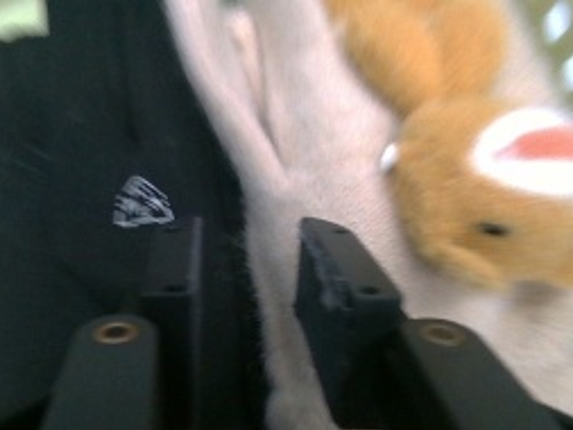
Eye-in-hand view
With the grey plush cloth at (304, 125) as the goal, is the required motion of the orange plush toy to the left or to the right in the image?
left
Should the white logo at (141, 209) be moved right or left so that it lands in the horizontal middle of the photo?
right
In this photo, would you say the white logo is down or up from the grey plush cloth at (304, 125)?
down
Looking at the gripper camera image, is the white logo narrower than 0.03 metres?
yes
